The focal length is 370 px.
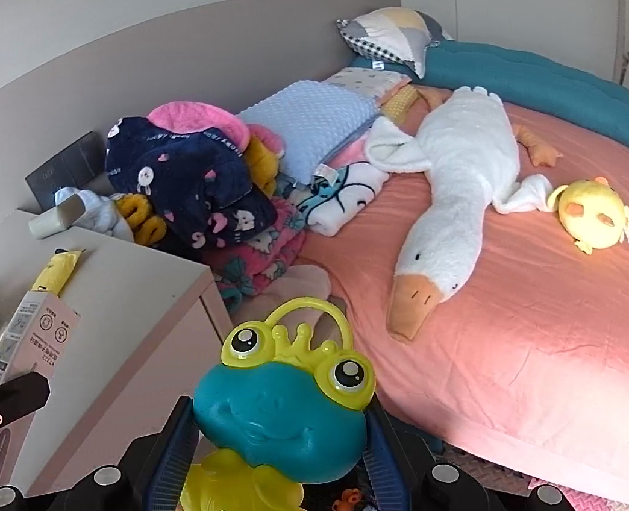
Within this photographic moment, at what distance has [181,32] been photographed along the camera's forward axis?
0.75 meters

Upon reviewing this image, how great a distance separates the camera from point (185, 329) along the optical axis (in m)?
0.30

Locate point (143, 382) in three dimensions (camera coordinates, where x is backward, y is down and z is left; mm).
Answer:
(-262, 100, 138)

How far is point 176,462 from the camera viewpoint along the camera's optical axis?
0.265 ft

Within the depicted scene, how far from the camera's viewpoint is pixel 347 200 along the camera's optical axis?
763 mm

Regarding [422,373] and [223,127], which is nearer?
[223,127]

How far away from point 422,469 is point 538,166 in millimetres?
1121

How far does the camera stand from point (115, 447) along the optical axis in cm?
24.0

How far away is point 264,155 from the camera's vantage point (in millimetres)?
642

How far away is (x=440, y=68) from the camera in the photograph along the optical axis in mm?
1425

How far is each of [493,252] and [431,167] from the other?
0.790ft

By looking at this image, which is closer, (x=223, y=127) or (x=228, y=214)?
(x=228, y=214)

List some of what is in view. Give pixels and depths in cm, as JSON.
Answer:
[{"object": "frog toy", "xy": [278, 419], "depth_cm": 9.1}]

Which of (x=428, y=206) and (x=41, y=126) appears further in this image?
(x=428, y=206)

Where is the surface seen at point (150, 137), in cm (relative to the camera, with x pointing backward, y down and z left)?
(-58.4, -21.7, 28.0)

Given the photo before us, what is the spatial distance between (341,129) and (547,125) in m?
0.95

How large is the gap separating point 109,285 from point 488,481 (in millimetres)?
944

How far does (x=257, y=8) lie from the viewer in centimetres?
95.7
